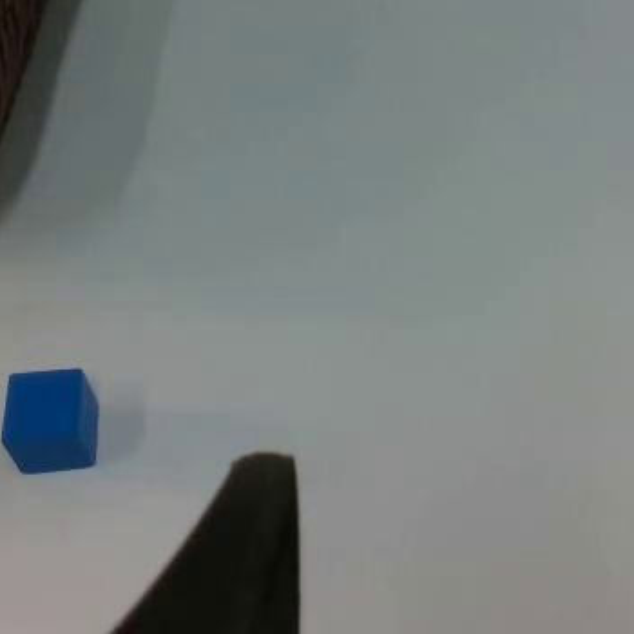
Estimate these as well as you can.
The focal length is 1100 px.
Measured across, the small blue block near (49, 419) comes to 4 centimeters.
The distance from the camera to the small blue block near (49, 419) comes out to 42 centimeters.
